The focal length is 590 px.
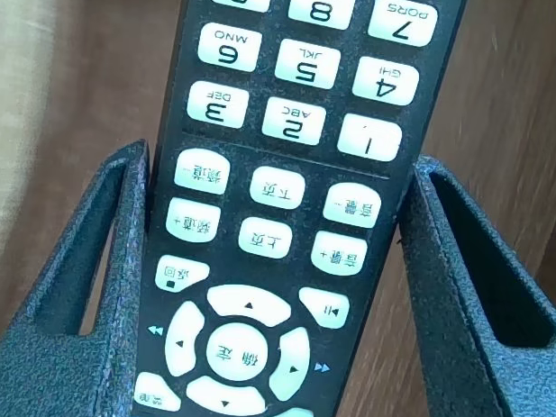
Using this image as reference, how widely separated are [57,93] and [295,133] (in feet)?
0.263

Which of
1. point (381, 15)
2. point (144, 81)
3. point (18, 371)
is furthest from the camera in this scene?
point (144, 81)

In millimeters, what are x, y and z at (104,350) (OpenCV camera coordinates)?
(-23, 19, 75)

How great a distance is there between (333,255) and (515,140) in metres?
0.155

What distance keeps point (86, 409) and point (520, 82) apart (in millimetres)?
216

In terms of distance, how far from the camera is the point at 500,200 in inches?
9.50

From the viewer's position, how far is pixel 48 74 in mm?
151

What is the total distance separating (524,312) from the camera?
89 millimetres

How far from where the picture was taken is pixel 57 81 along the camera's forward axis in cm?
15.1

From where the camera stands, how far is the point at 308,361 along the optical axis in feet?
0.389

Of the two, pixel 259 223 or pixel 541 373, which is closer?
pixel 541 373

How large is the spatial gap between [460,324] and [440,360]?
0.010m

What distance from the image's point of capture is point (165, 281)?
114 mm

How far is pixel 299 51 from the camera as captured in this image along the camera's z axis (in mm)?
102

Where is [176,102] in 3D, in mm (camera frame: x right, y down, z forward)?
(-19, -20, 105)

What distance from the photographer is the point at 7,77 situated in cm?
15.1

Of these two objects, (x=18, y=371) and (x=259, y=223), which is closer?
(x=18, y=371)

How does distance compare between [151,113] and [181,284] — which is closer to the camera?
[181,284]

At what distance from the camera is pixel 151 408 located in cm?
12.2

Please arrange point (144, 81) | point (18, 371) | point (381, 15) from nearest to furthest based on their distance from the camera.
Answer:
point (18, 371), point (381, 15), point (144, 81)

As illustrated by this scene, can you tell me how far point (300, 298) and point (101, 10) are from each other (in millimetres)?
174

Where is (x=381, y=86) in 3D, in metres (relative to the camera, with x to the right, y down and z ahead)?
(0.018, -0.022, 0.103)
